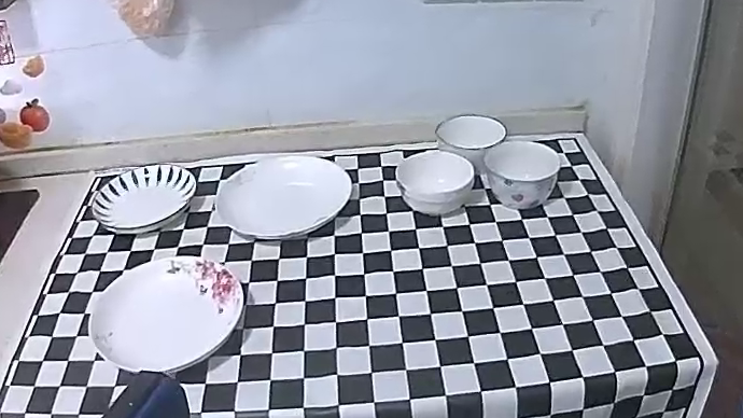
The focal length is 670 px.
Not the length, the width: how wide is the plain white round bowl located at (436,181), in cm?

approx. 11.5cm

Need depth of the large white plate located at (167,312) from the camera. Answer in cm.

approx. 79.0cm

